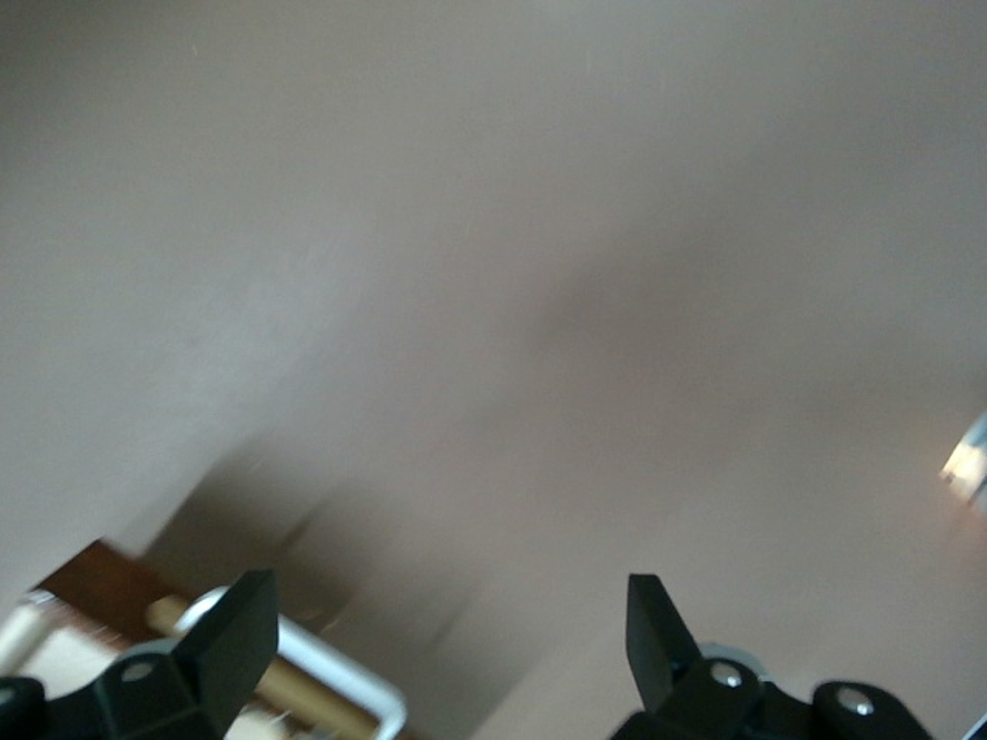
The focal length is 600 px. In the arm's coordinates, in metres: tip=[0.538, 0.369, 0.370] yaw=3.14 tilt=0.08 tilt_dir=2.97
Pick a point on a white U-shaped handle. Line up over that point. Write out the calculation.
White U-shaped handle: at (306, 651)
Going straight down, the gripper lands at: (447, 385)
Error right in the picture ≈ -0.101 m
Error up in the picture ≈ -0.157 m
Picture right, in the arm's axes = (cos(yaw), sin(yaw)) = (cos(3.14), sin(3.14)) = (-1.000, 0.002)
Picture up, in the arm's axes = (-sin(yaw), cos(yaw)) = (-0.002, -1.000)
Move = error right · picture right + error up · picture up = -0.101 · (-1.000, 0.002) + (-0.157) · (-0.002, -1.000) = (0.101, 0.157) m
New position = tip + move = (0.538, 0.369) + (0.101, 0.157) = (0.639, 0.526) m
Length of the move = √(0.101² + 0.157²) = 0.187 m
Lined up before moving (within 0.02 m)? 0.187 ≥ 0.02, so no
